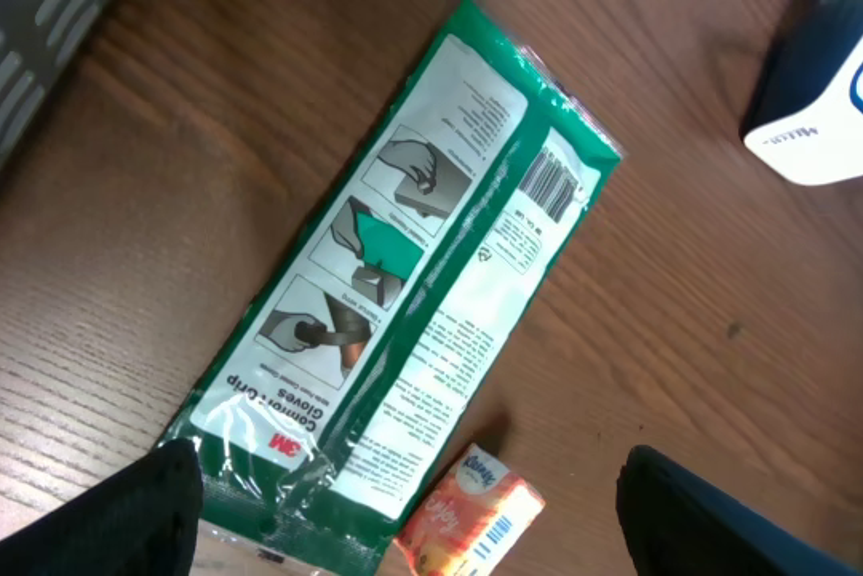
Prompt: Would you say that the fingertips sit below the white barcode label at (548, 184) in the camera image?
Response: Yes

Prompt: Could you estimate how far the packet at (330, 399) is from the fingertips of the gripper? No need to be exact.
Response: 18 centimetres

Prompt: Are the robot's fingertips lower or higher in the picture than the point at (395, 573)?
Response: Higher

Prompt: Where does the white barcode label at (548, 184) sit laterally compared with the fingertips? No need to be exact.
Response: Right 8 centimetres

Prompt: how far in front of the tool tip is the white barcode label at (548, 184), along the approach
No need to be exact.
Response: 23 centimetres

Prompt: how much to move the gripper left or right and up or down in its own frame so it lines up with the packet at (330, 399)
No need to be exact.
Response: Left 4 centimetres, down 10 centimetres

